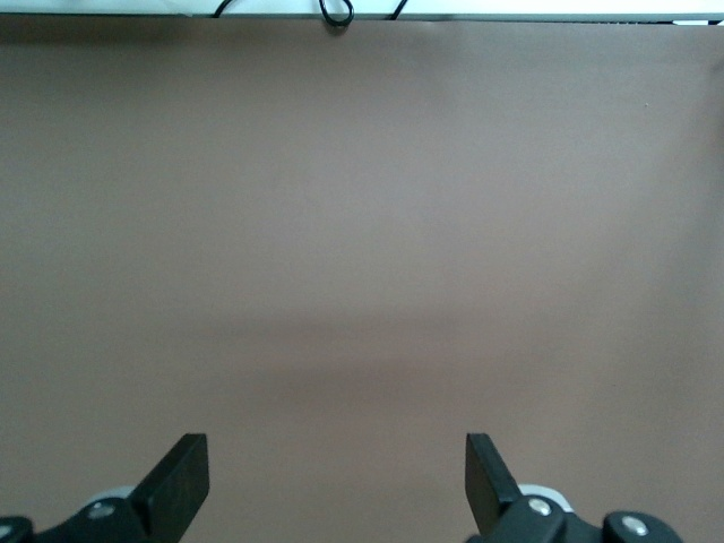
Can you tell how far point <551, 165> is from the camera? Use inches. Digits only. 22.8
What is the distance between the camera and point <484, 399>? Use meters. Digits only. 0.592
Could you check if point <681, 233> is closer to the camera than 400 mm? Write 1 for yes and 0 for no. 0
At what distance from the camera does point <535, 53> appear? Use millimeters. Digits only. 572
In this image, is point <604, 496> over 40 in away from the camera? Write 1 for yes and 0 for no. 0
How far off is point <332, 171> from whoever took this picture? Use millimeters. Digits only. 572
